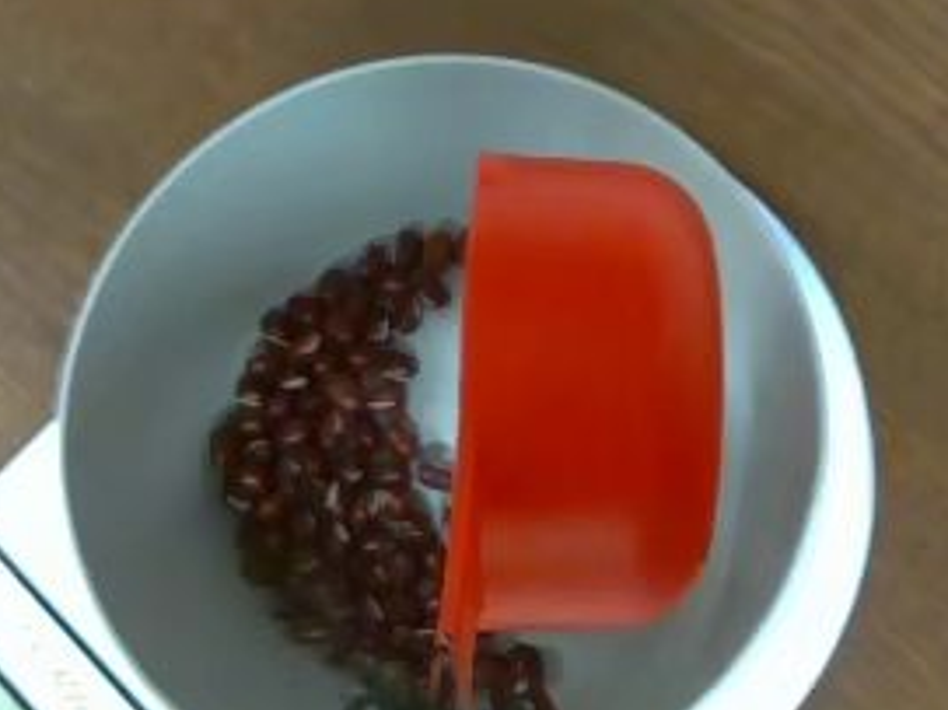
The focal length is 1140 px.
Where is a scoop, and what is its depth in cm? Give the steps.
Pixel: (592, 271)
Opposite edges: (460, 424), (718, 443)
Size in the image = √((718 - 460)² + (443 - 424)²) = 259 px
Real size ≈ 2.5 cm
Depth = focal length · real size / size in the image = 1140 · 2.5 / 259 = 11.0 cm
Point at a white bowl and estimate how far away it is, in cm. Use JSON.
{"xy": [334, 166], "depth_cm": 20.7}
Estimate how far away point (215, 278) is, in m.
0.207
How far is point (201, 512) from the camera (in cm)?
20.4
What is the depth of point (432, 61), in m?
0.191
